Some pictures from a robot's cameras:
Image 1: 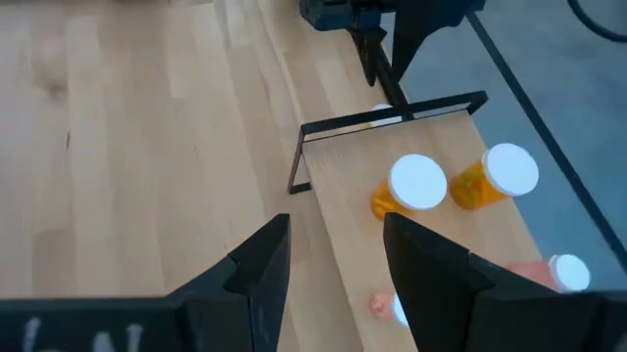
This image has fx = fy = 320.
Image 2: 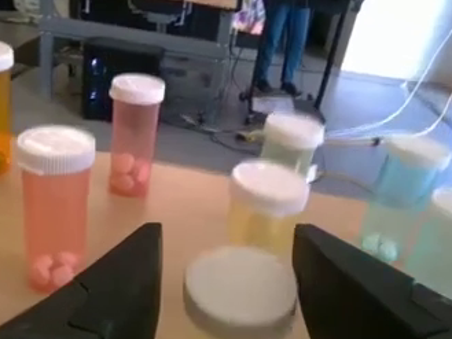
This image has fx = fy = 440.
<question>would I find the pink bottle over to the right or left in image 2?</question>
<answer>Left</answer>
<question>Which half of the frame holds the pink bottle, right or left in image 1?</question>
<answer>Right</answer>
